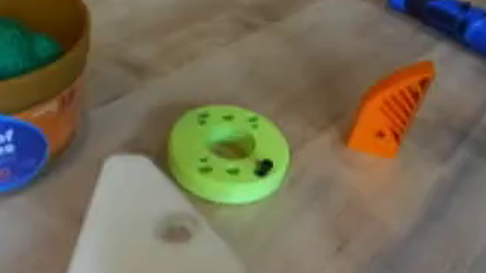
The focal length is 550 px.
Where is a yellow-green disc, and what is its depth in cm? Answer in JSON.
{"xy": [227, 144], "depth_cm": 41.4}
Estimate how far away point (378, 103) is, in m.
0.416
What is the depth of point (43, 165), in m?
0.350
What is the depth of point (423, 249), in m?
0.375
